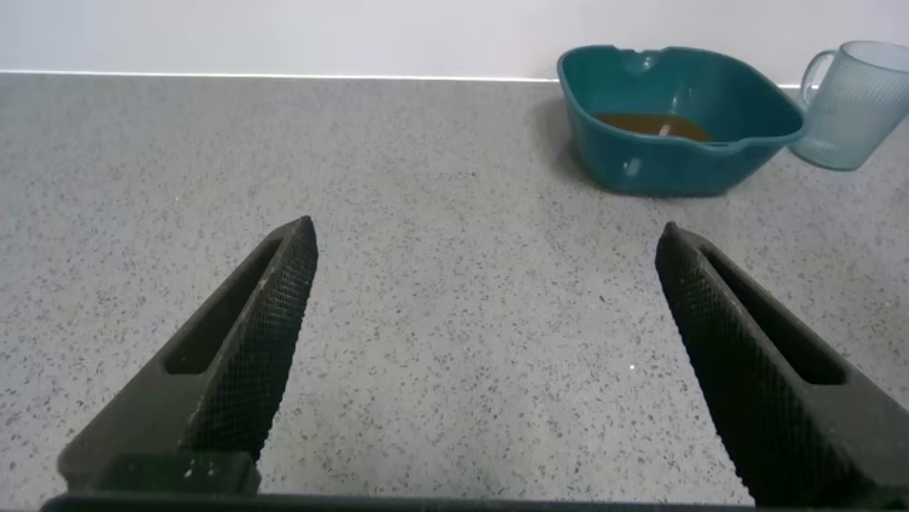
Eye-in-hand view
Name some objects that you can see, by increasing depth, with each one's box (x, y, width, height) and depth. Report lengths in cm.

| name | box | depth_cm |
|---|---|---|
| clear plastic mug | [791, 41, 118, 130] | 43.6 |
| teal plastic container | [558, 46, 246, 150] | 45.3 |

